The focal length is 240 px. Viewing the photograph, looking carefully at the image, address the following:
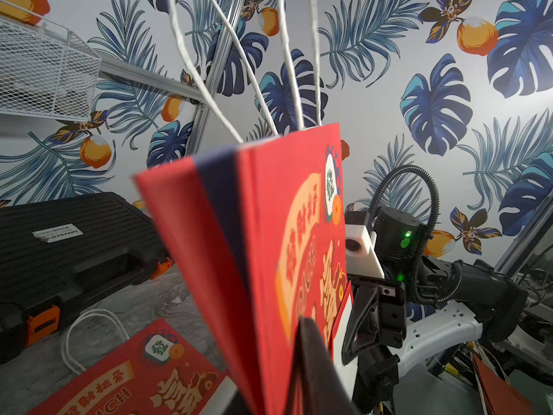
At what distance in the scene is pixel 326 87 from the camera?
0.705 m

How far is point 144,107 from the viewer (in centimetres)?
67.5

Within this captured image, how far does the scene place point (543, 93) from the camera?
52.3 centimetres

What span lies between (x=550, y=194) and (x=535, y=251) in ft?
0.453

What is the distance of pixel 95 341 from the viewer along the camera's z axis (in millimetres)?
434

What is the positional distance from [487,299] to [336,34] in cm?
70.9

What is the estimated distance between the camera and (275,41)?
0.740 m

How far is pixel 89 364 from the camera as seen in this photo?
405mm

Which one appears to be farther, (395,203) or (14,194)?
(395,203)

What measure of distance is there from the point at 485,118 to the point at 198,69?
2.807ft

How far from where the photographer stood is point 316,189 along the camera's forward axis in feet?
0.361

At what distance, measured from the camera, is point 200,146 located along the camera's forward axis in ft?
2.971

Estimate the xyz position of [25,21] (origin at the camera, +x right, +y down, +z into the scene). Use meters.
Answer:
(-0.407, -0.284, 0.399)

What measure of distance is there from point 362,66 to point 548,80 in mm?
439

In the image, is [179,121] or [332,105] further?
[179,121]

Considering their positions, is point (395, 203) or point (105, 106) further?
point (395, 203)

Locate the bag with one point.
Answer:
(269, 235)

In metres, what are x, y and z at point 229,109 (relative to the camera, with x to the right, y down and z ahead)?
(-0.163, -0.327, 0.842)
